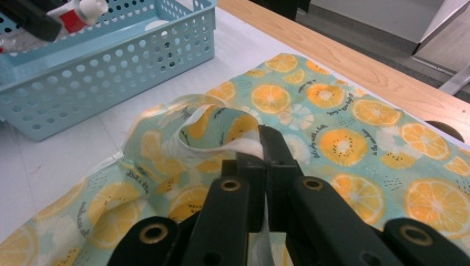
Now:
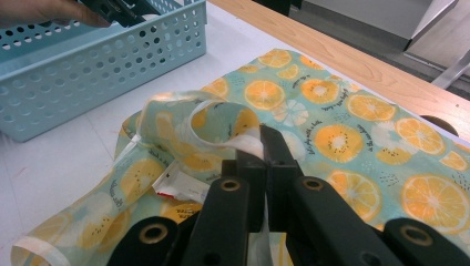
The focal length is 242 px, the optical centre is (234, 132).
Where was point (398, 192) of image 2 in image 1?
[402, 196]
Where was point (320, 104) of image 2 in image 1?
[326, 109]
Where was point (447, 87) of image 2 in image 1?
[456, 91]
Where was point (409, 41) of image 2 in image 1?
[418, 45]
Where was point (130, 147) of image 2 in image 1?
moved
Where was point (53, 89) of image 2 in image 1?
[69, 91]
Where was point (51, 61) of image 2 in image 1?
[68, 65]
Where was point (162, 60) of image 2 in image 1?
[171, 64]
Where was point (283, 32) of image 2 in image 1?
[290, 37]
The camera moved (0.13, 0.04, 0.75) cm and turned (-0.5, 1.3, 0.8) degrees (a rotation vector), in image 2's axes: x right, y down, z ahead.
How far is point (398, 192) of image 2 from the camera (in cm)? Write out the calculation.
In image 1: (402, 196)
Lens distortion: small
Corrected for the turn = (402, 196) rotated by (0.5, -1.3, -0.8) degrees = (394, 191)
Shift in x = 394 - 398 = -4 px, too small to triangulate
Depth by eye ≈ 21.9 cm
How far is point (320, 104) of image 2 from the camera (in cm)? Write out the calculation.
In image 1: (326, 109)
Lens distortion: small
Corrected for the turn = (326, 109) rotated by (0.5, -1.3, -0.8) degrees = (320, 106)
Shift in y = 106 - 104 = 2 px, too small to triangulate
Depth by eye ≈ 29.1 cm
